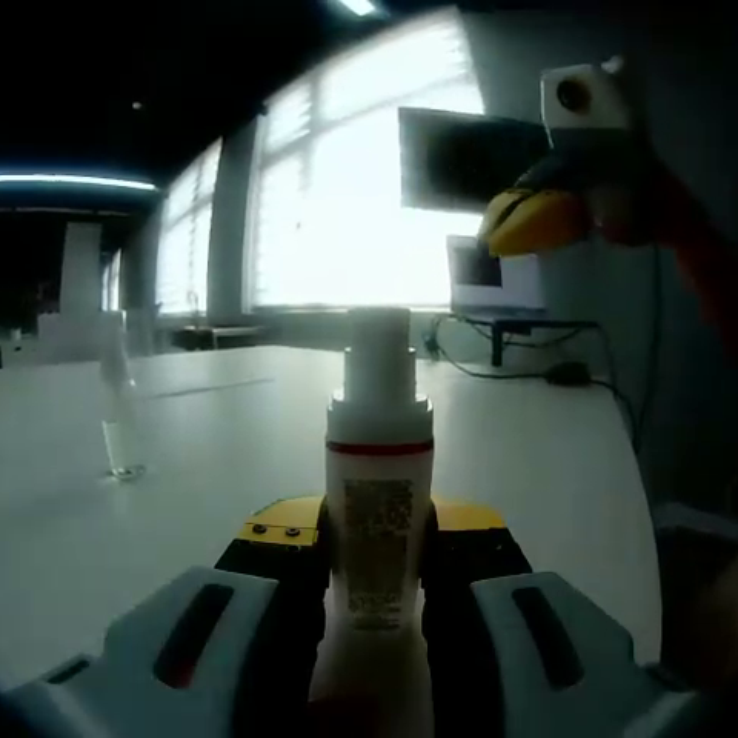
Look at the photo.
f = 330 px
For the bottle at x=378, y=422, the width is 27 millimeters.
The bottle at x=378, y=422 has a depth from the camera of 77 millimeters.
